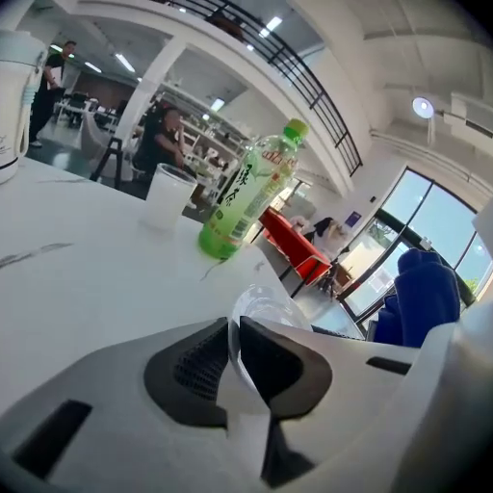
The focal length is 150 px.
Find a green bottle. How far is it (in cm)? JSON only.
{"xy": [248, 194], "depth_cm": 17.3}
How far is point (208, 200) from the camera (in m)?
3.136
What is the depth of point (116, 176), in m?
0.827
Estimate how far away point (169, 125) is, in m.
1.350
